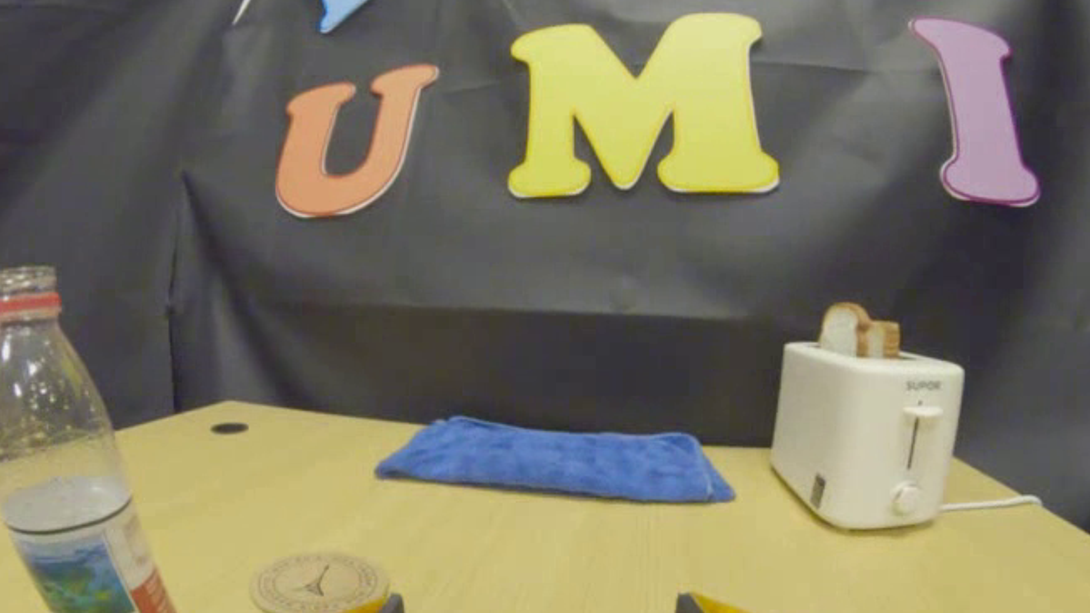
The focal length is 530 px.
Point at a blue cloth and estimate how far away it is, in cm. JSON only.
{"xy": [464, 450], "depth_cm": 58.3}
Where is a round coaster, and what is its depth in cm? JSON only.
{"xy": [316, 583], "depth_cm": 30.5}
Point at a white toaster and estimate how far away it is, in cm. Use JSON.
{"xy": [865, 428], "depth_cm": 38.2}
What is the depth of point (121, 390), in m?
0.776
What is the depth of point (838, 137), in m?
0.523
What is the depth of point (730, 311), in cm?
61.4
